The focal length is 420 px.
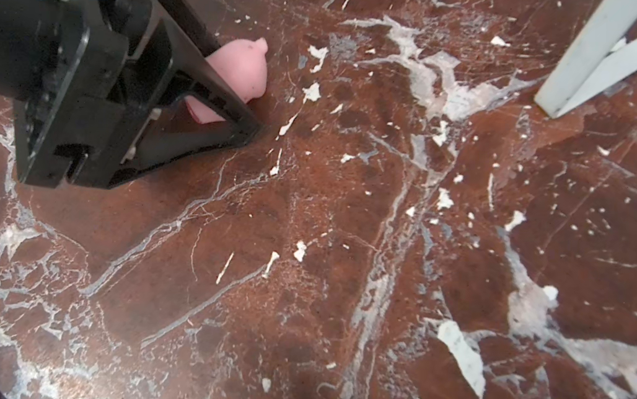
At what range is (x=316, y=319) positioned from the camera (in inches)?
7.25

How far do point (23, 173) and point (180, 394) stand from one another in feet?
0.348

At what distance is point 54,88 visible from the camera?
0.121 m

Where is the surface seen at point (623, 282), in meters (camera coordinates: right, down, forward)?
(0.114, 0.030, 0.192)

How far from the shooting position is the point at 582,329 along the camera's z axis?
0.606 feet

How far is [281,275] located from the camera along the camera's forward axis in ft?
0.627

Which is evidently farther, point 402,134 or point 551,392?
point 402,134

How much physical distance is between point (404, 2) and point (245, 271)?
0.165 metres

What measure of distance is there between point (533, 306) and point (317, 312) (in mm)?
84

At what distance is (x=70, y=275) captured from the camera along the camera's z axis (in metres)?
0.190

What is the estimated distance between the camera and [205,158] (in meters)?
0.213

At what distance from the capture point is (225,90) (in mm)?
167

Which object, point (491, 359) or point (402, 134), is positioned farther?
point (402, 134)

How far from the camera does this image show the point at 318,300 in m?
0.187

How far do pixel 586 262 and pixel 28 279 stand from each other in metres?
0.252

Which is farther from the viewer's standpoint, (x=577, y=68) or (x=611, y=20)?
(x=577, y=68)

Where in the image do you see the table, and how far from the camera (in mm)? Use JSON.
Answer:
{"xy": [360, 274], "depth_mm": 192}

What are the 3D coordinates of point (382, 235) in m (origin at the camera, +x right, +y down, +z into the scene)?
(0.026, 0.015, 0.198)

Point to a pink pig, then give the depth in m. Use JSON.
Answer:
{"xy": [241, 71], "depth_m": 0.208}
